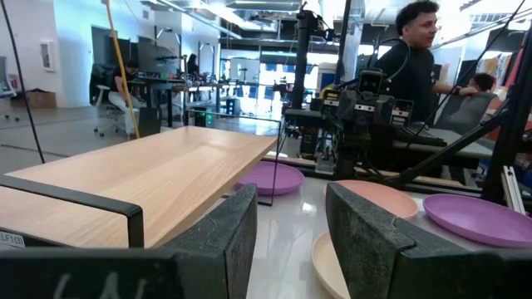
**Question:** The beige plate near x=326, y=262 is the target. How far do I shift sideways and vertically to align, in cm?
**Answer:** 7.5 to the right, 23.5 down

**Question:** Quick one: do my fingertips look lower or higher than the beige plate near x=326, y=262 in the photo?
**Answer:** higher

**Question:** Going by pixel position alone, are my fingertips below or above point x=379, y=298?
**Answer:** above

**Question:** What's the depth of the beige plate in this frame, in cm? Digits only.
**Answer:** 39.8

